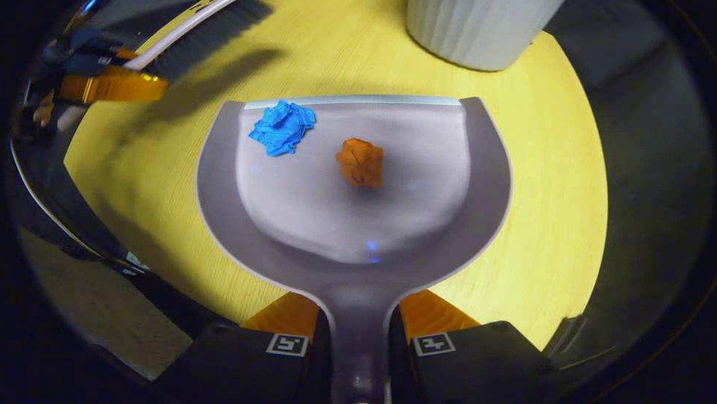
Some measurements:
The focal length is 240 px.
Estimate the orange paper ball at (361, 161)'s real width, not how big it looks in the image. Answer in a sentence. Edge to edge, the orange paper ball at (361, 161) spans 1.3 in.
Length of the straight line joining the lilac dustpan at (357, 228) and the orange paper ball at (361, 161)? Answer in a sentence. The vector from the lilac dustpan at (357, 228) to the orange paper ball at (361, 161) has a length of 2.1 in.
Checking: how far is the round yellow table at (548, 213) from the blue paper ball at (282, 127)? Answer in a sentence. Between the round yellow table at (548, 213) and the blue paper ball at (282, 127), the distance is 11.3 in.
